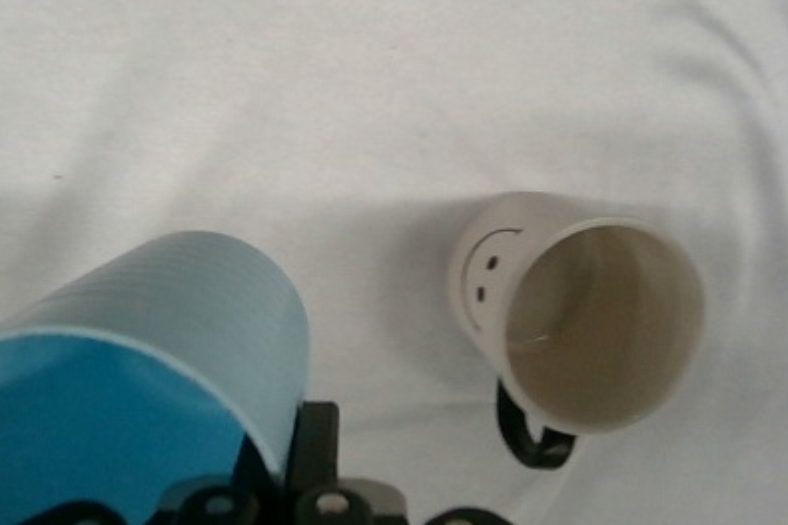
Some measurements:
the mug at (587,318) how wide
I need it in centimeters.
8.9cm.
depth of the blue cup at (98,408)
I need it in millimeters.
203mm.
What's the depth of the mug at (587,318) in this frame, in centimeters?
39.5cm.
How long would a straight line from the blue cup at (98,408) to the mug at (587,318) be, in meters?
0.269m.
